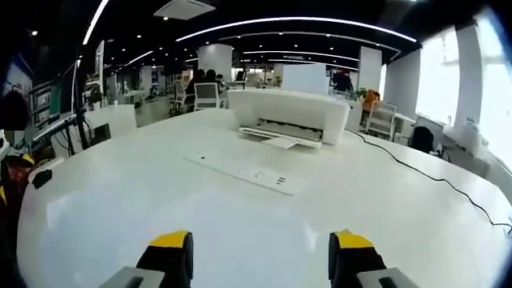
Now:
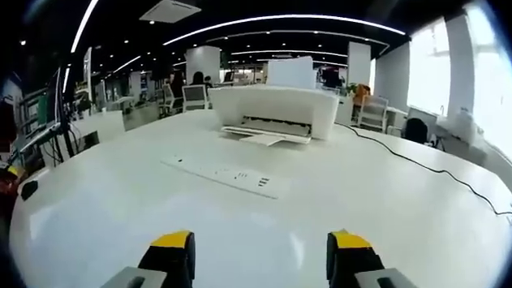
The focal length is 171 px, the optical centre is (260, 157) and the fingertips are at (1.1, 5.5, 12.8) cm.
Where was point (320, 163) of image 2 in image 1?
[330, 167]
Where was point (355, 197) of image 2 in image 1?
[361, 200]
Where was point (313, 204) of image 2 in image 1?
[324, 203]
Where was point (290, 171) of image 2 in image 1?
[304, 172]
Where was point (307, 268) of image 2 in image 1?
[316, 264]
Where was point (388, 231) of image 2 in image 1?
[389, 232]
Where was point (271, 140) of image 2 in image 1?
[288, 144]
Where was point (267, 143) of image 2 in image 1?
[285, 146]
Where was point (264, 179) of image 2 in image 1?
[282, 178]
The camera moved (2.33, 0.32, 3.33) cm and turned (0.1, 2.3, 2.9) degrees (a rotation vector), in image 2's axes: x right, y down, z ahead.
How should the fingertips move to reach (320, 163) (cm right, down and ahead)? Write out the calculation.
Same point in image 1: (330, 167)
Lens distortion: small
With the camera's turn undone = (330, 167) rotated by (-0.1, -2.3, -2.9) degrees = (323, 164)
Shift in x = 323 - 320 = 3 px, too small to triangulate
Depth ≈ 36.3 cm
Right of the camera ≈ 13.3 cm
Down from the camera ≈ 1.3 cm
Offset = (right, down, depth) - fingertips = (13.3, 1.3, 36.3) - (1.1, 5.5, 12.8) = (12.2, -4.2, 23.5) cm
Between the fingers? no
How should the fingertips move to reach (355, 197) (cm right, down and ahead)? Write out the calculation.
Same point in image 1: (361, 200)
Lens distortion: too large to triangulate
Depth ≈ 25.2 cm
Right of the camera ≈ 16.2 cm
Down from the camera ≈ 6.8 cm
Offset = (right, down, depth) - fingertips = (16.2, 6.8, 25.2) - (1.1, 5.5, 12.8) = (15.1, 1.3, 12.4) cm
Between the fingers? no
